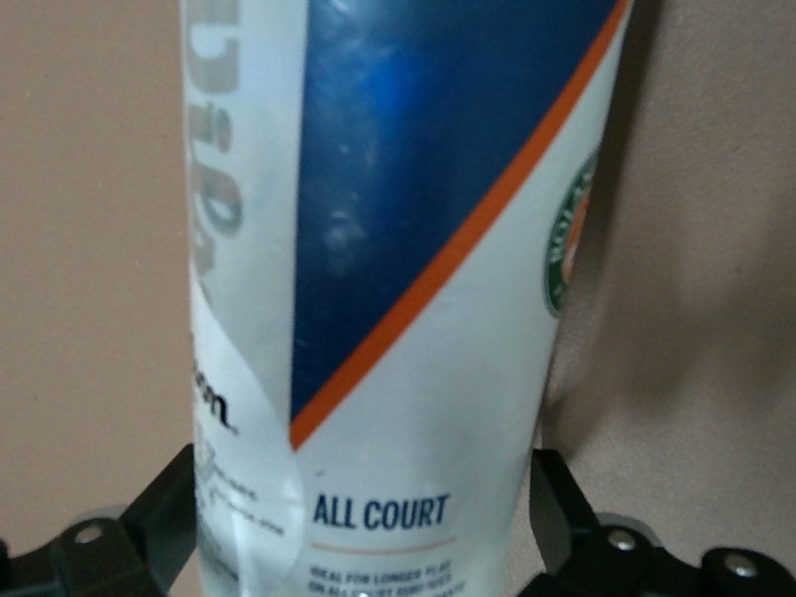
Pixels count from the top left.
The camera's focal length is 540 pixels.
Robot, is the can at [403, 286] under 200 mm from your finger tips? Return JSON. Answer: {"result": true}
